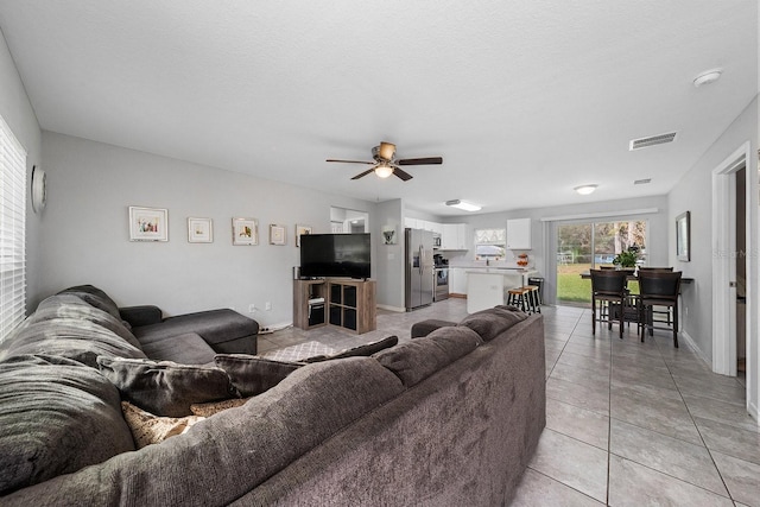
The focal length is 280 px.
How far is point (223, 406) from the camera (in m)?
0.852
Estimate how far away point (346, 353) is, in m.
1.158
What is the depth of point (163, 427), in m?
0.752
